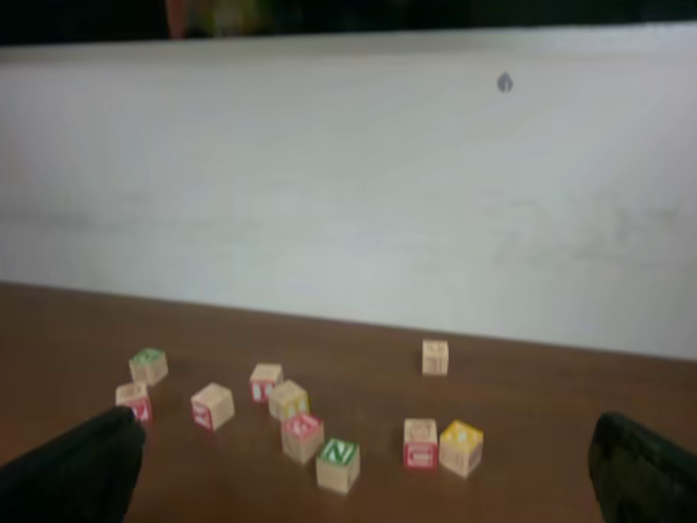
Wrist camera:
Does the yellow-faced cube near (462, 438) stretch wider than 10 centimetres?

No

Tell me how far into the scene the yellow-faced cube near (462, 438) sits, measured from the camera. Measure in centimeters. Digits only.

43.4

